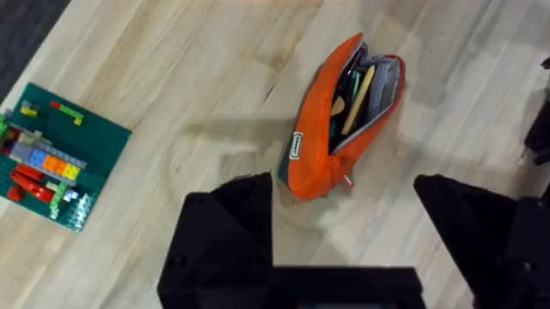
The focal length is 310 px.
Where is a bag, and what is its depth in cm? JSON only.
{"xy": [356, 89], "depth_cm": 44.4}
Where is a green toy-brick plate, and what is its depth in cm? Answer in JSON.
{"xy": [92, 141], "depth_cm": 44.6}
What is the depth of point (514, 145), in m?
0.49
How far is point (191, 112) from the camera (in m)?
0.46
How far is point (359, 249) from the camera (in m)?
0.47
